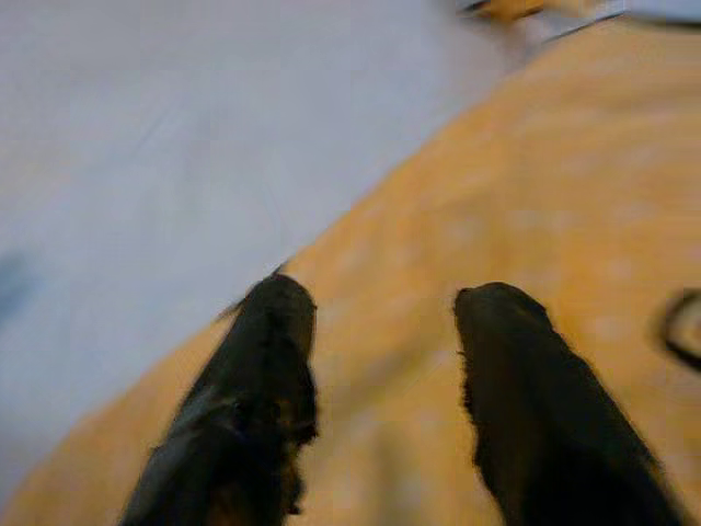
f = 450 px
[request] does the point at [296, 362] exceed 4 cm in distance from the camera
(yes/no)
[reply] Yes.
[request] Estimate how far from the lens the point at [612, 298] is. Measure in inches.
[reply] ~6.9 in.
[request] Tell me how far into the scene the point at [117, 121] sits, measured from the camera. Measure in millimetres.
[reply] ~334 mm.
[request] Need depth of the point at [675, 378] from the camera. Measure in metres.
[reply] ~0.157 m.
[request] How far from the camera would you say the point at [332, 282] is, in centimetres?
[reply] ~20.2 cm.
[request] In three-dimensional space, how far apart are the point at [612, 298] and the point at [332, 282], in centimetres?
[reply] ~11.5 cm.
